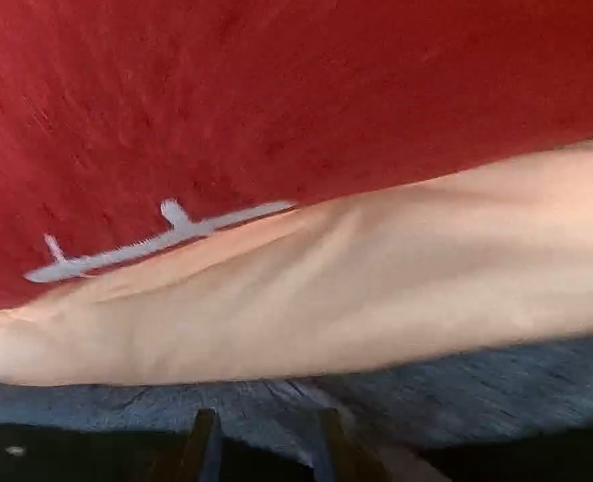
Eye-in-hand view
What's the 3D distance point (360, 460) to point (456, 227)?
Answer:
about 0.09 m
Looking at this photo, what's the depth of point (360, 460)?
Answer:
about 0.09 m
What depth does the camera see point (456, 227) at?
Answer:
about 0.15 m
